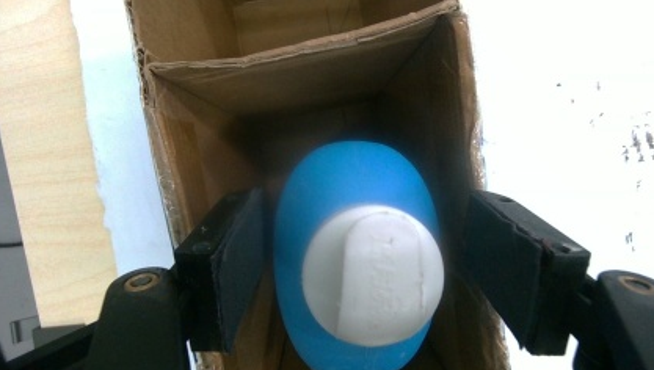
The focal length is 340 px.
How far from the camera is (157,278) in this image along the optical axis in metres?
0.06

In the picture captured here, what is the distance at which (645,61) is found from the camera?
265 mm

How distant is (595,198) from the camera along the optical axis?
26.9 centimetres

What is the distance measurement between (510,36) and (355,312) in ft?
0.92

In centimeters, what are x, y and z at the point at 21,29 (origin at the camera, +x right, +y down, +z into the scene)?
(-24.3, -12.4, 27.3)

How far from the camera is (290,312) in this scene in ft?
0.29

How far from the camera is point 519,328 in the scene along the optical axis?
7.2cm

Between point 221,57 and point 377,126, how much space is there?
0.388 ft

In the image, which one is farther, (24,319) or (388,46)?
(24,319)

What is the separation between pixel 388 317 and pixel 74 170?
12.14 inches

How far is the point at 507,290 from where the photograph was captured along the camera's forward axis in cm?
7.6

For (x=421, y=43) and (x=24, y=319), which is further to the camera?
(x=24, y=319)

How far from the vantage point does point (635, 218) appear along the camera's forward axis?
0.27 meters

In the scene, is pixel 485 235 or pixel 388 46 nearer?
pixel 485 235

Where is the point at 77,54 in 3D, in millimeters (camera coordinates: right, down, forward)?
(-200, -105, 273)

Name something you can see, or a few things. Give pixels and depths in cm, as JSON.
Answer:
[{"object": "white cap", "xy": [358, 259], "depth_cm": 6.0}]

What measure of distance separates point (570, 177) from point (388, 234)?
0.28 m

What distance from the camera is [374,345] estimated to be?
64 mm
